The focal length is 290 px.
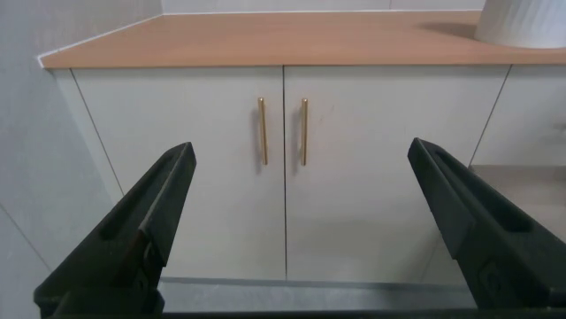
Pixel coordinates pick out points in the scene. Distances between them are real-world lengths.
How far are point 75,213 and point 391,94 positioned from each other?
2.192 feet

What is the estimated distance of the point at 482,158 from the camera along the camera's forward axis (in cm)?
59.0

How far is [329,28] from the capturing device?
676 mm

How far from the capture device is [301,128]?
529 mm

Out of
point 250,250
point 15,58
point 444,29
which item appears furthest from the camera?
point 250,250

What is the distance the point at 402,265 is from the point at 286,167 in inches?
18.38

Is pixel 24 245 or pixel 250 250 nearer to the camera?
pixel 24 245

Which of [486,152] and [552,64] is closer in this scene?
[552,64]

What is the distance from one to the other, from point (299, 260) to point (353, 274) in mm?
169

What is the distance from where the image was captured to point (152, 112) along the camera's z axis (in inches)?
21.91

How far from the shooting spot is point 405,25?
0.702 meters

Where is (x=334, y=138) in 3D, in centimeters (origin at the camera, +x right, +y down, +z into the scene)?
(10.5, -4.9, 57.4)

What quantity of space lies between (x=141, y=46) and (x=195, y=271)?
61.5 centimetres

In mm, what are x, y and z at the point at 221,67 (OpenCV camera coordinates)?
(-104, -165, 500)

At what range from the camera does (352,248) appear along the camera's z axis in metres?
0.768

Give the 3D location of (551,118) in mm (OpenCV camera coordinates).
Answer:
(508, -85, 538)

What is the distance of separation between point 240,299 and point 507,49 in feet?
3.003

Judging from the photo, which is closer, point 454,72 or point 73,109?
point 454,72

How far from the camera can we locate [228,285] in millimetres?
949

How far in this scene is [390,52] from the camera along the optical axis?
482 millimetres

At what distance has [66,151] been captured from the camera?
565mm

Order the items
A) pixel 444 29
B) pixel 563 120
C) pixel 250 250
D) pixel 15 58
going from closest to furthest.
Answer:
1. pixel 15 58
2. pixel 563 120
3. pixel 444 29
4. pixel 250 250

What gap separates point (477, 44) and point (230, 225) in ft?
2.124
